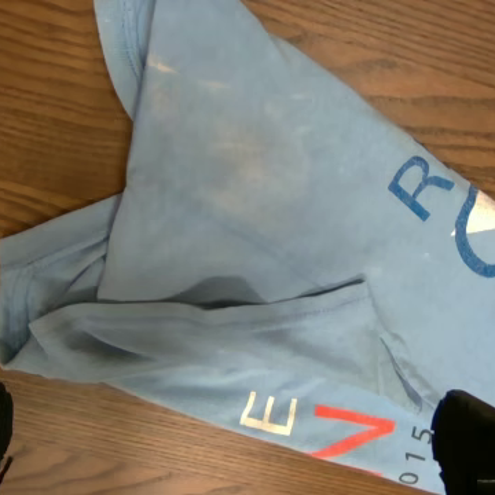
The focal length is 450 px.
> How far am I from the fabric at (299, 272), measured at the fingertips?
180mm from the fingertips.
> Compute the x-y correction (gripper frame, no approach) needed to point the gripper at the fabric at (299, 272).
Move 44mm right and 59mm down.
